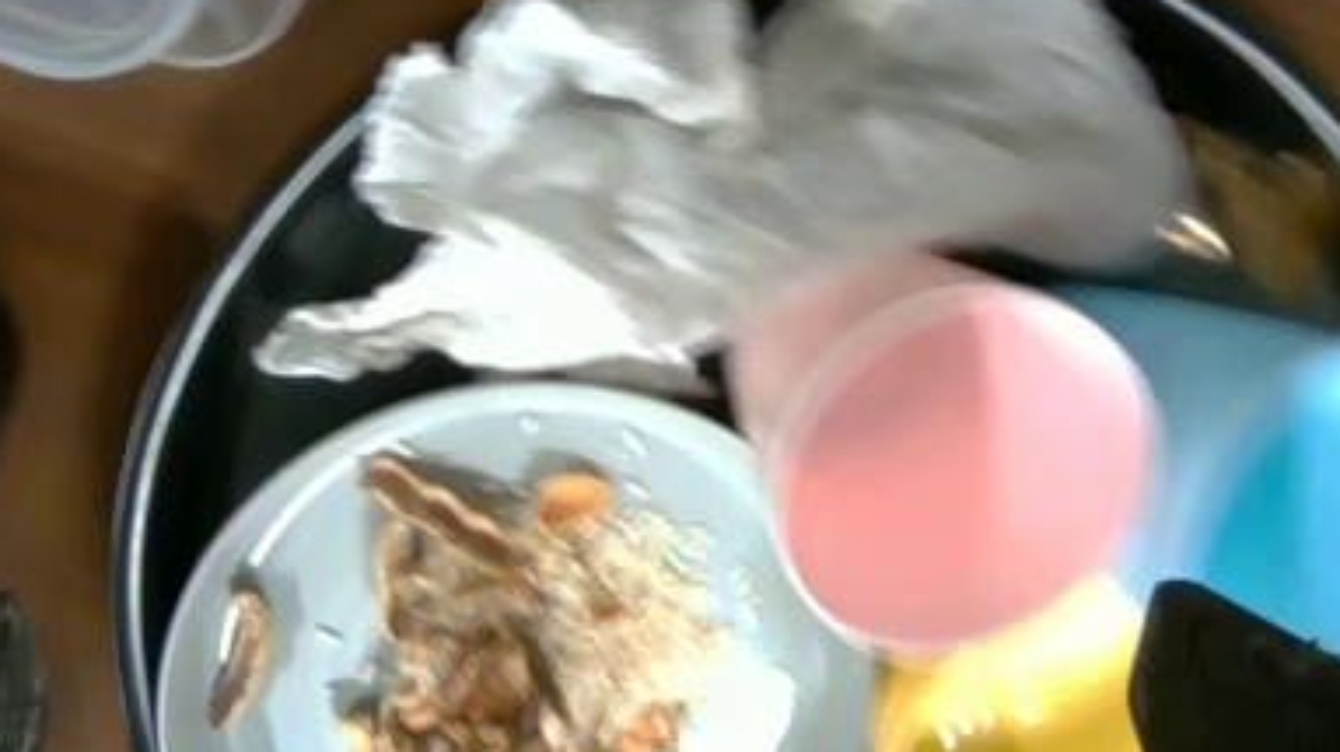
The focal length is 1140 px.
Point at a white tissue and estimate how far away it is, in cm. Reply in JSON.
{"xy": [645, 159], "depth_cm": 24.9}
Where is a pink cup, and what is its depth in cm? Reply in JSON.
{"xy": [939, 400], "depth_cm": 21.7}
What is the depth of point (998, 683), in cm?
33.0
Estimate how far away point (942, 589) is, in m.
0.23
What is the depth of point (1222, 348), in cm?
23.0
